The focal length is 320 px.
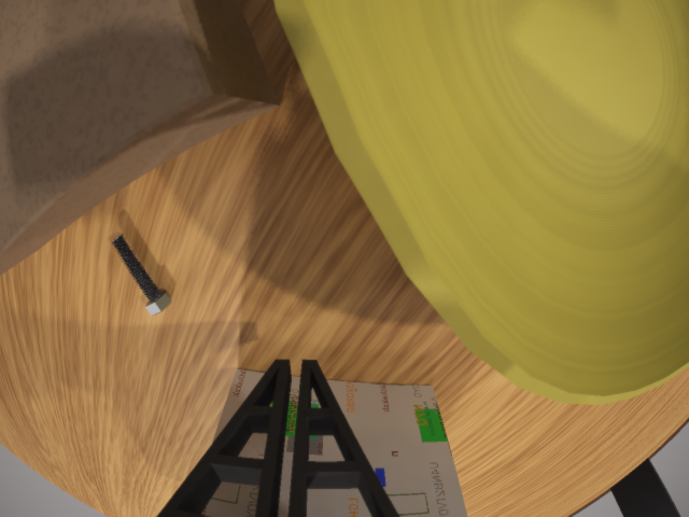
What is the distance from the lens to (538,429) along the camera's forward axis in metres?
0.151

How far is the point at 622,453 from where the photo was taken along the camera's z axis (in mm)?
202

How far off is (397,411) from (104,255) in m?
0.127

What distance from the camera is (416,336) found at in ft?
0.375

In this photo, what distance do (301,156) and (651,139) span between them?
132mm

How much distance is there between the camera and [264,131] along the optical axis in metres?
0.083

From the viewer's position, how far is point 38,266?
10.0cm

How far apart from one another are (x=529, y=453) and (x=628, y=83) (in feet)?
0.714

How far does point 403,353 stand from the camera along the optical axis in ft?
0.387

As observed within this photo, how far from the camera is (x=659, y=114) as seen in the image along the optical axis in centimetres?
7.2

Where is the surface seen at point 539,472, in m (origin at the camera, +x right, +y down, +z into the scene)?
(0.158, 0.171, 0.182)

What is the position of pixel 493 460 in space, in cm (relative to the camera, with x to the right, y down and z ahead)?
(9.7, 13.0, 16.3)

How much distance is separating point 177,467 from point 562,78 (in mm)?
286

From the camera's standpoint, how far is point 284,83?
78 millimetres

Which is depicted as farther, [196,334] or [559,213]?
[196,334]

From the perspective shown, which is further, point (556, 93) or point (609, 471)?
point (609, 471)

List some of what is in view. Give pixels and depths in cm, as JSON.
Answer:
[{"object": "box", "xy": [384, 435], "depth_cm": 10.0}, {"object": "bolt", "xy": [143, 279], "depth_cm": 9.5}]
